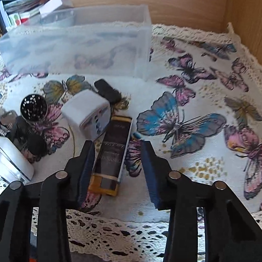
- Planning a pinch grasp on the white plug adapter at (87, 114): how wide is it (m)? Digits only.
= 0.042
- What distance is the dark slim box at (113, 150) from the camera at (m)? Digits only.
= 0.128
